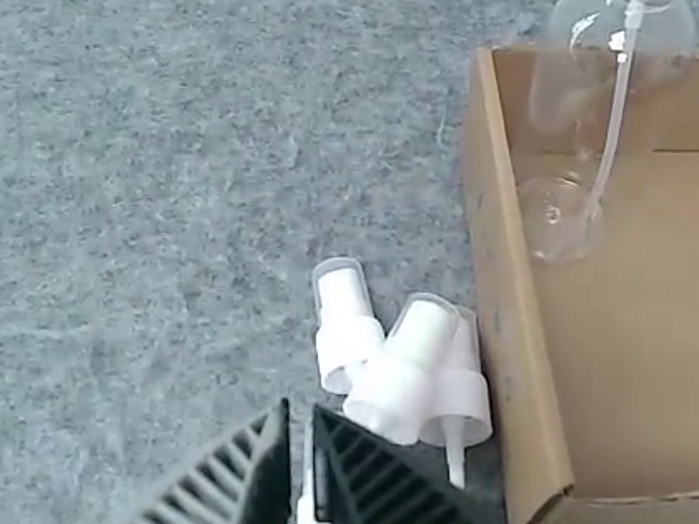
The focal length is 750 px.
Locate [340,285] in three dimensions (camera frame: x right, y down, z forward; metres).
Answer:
(-0.003, 0.009, 0.274)

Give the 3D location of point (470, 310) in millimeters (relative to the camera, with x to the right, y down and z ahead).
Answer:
(45, 18, 276)

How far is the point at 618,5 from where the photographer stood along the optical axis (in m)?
0.216

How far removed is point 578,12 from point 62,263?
20.0 centimetres

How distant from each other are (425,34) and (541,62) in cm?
14.5

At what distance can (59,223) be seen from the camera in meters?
0.299

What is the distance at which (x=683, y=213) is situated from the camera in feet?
1.002

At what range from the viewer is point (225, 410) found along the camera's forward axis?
0.824 feet

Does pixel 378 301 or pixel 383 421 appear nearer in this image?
pixel 383 421

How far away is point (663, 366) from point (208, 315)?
166 mm

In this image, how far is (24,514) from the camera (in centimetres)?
23.1

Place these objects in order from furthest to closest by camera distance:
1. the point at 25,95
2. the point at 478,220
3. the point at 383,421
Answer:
the point at 25,95
the point at 478,220
the point at 383,421

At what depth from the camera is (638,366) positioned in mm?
266

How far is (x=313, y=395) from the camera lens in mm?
256

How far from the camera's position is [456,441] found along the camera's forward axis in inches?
8.96

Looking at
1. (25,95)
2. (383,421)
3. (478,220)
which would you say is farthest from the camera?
(25,95)

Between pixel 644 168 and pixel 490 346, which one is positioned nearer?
pixel 490 346

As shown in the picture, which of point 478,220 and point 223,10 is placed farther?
point 223,10

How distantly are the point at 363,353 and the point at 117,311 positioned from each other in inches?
3.68

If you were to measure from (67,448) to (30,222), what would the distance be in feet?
0.326

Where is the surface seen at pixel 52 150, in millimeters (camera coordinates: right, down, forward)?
(-124, -46, 323)

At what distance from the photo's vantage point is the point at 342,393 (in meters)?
0.253

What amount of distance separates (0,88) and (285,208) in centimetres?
14.4
